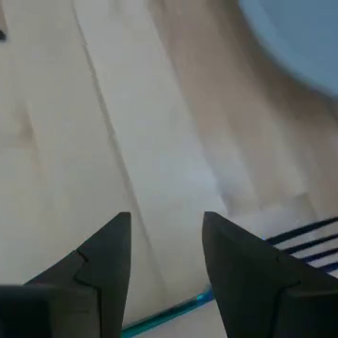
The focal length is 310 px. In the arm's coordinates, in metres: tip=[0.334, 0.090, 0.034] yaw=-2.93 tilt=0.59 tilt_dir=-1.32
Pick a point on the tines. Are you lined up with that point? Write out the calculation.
Tines: pixel (315, 242)
Going straight down, the gripper lands at: (160, 229)
Gap right in the picture ≈ 0.079 m
Gap up in the picture ≈ -0.007 m
Picture right, in the arm's axes = (cos(yaw), sin(yaw)) = (cos(-2.93), sin(-2.93)) = (-0.978, -0.210)
Picture up, in the arm's axes = (-sin(yaw), cos(yaw)) = (0.210, -0.978)
Move = gap right × picture right + gap up × picture up = 0.079 × (-0.978, -0.210) + (-0.007) × (0.210, -0.978) = (-0.079, -0.010) m
Goal = tip + move = (0.334, 0.090) + (-0.079, -0.010) = (0.255, 0.080) m
Distance to move = √((-0.079)² + (-0.010)²) = 0.080 m
Lined up (within 0.02 m)? 0.080 ≥ 0.02, so no
